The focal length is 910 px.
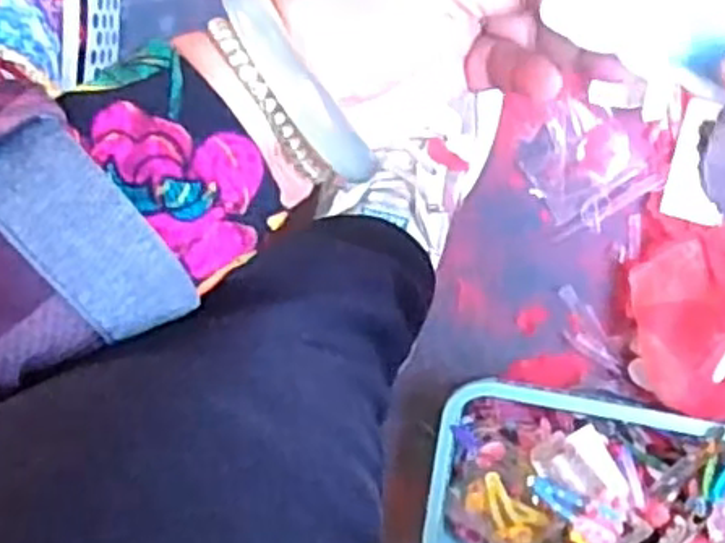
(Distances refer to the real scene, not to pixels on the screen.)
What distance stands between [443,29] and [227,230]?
8.9 cm

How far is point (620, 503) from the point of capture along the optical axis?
52.0cm

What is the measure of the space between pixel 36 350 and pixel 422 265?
258 mm

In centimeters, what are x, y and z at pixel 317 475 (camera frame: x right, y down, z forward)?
(-1.1, 5.3, 24.6)

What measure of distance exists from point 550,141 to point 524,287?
0.094 m

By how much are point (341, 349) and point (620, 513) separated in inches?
10.14

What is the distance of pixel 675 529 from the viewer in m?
0.527

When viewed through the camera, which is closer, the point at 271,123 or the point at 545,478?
the point at 271,123

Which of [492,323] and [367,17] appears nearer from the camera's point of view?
[367,17]

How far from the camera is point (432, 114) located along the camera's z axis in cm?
49.6

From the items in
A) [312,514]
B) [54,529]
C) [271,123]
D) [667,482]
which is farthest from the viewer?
[667,482]

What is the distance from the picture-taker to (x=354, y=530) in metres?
0.252

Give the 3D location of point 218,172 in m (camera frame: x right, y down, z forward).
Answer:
(-0.041, -0.028, 0.262)

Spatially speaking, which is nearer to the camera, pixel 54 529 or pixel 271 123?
pixel 54 529

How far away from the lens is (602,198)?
1.799 feet

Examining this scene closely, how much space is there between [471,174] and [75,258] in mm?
309

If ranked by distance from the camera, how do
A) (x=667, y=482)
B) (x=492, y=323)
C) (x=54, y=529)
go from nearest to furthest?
(x=54, y=529) → (x=667, y=482) → (x=492, y=323)

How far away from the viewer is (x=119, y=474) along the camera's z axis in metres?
0.222

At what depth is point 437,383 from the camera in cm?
59.9

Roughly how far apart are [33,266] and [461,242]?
358 mm

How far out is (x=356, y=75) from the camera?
0.860 ft

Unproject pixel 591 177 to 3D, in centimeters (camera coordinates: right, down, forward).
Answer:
(13.9, -5.7, 54.7)

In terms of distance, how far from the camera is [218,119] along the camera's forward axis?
10.10 inches
